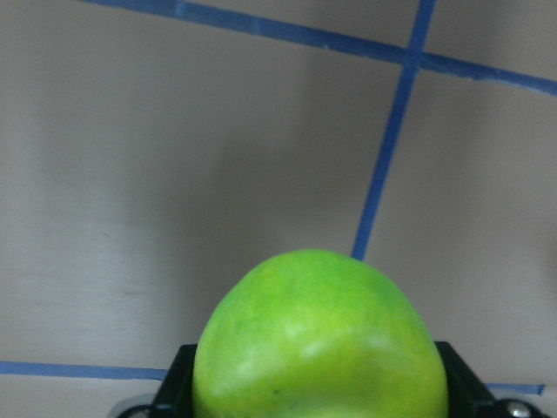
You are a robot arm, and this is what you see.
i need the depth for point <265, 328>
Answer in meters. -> 0.140 meters.
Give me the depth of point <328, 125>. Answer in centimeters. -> 24.1 centimeters.
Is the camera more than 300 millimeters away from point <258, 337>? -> No.
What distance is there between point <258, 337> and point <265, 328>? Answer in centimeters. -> 0.4 centimeters.
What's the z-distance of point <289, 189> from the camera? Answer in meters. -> 0.249 meters.
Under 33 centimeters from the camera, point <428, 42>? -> Yes.
